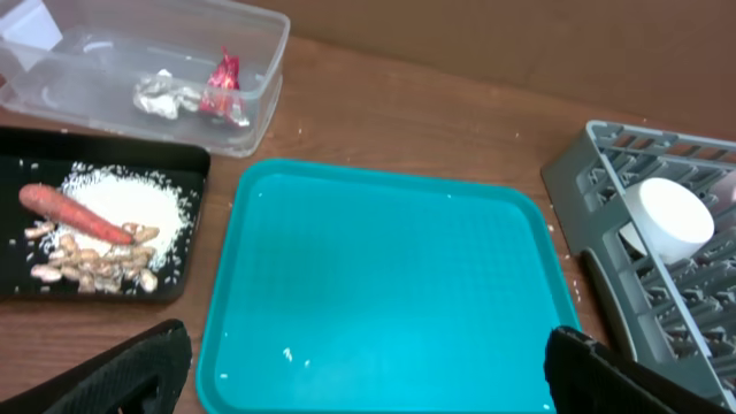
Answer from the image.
Do I correct left or right to get aligned with the carrot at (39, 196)?
=> left
How far must you still advance to be level with the teal tray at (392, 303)?
=> approx. 0.258 m
Where does the teal tray sit laterally compared with the fingertips?
=> right 0.026 m
